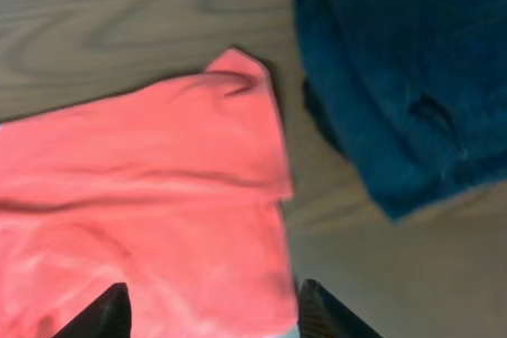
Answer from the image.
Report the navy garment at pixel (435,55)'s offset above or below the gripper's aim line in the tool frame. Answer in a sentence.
For the arm to point straight at the navy garment at pixel (435,55), its up/down shift in the gripper's own frame is 1.7 inches up.
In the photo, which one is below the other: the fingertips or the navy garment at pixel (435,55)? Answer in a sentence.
In the photo, the fingertips are below the navy garment at pixel (435,55).
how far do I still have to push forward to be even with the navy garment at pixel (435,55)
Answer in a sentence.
The fingertips would draw even with the navy garment at pixel (435,55) after a forward move of 7.9 inches.
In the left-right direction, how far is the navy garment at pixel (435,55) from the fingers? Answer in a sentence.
The lateral offset of the navy garment at pixel (435,55) from the gripper fingertips is 6.3 inches to the right.
